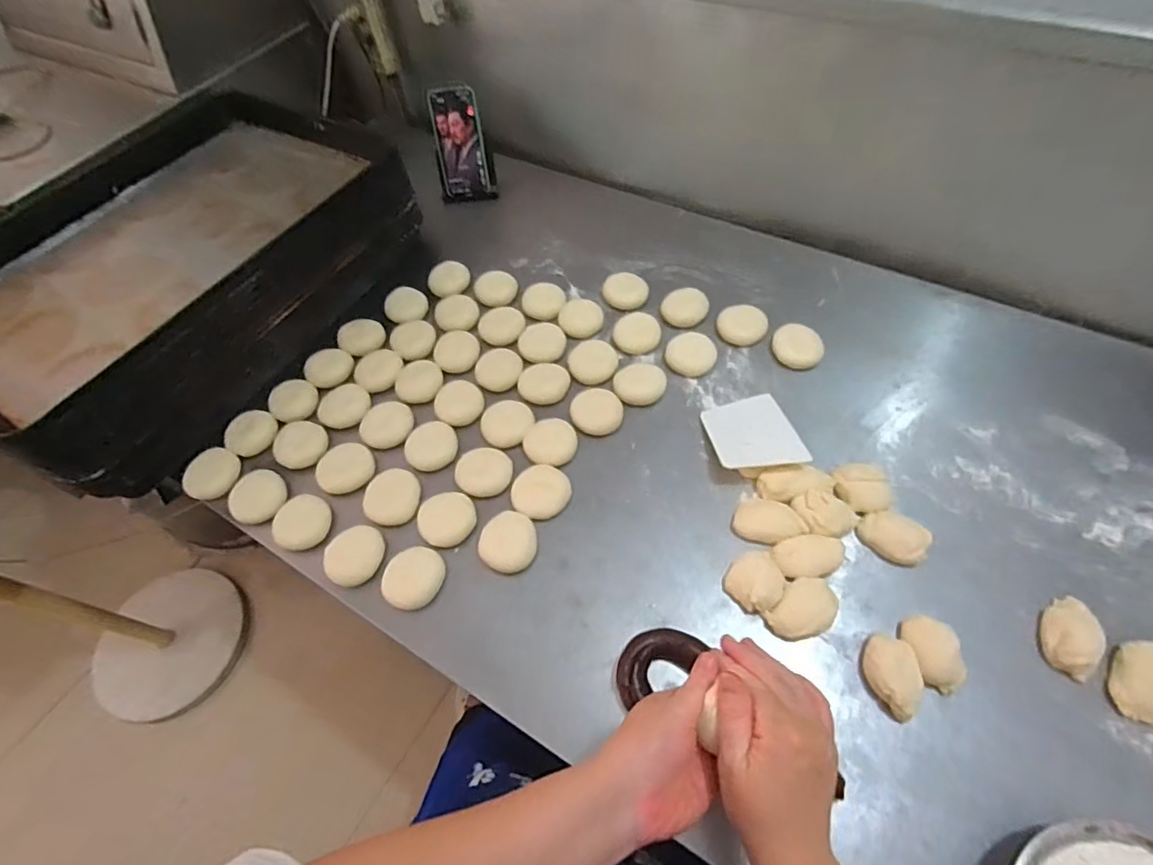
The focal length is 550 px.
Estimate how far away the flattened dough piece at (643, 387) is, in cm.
72.4
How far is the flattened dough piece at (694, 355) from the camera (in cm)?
74.6
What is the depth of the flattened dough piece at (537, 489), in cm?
64.8
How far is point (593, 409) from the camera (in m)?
0.697
